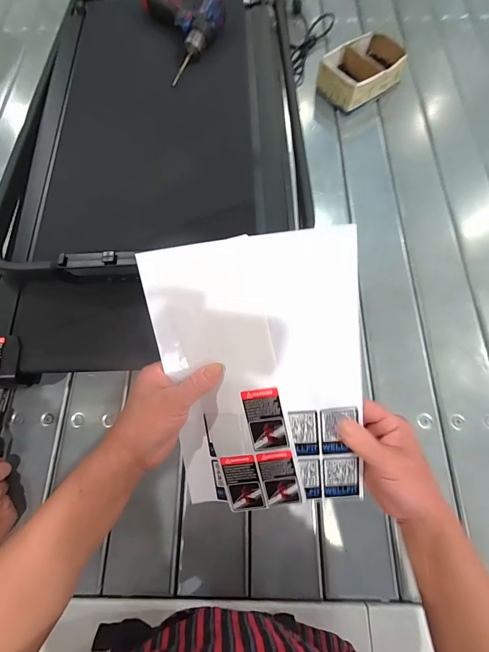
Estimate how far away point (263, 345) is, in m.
0.286
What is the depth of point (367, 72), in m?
0.738
